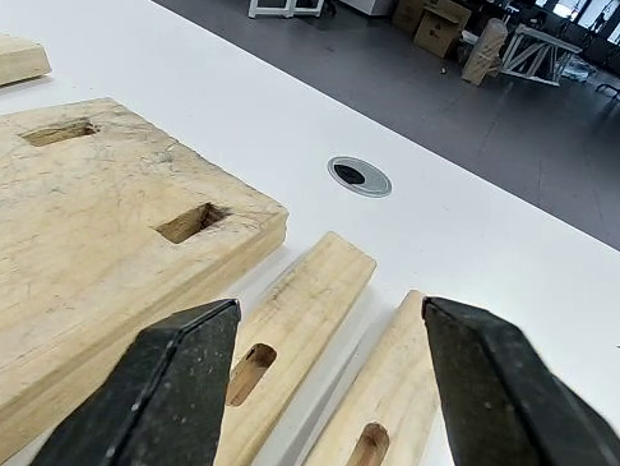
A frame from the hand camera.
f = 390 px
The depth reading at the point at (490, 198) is 38.1 centimetres.
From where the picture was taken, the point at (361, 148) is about 38.0 centimetres away.
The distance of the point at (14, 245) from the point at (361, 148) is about 29.1 centimetres.
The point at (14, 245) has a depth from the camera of 15.2 centimetres.
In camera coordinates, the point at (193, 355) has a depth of 7.3 centimetres.
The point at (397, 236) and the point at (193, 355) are 22.8 centimetres apart.
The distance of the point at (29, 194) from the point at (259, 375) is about 12.5 centimetres.
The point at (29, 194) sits 17.6 centimetres from the camera.
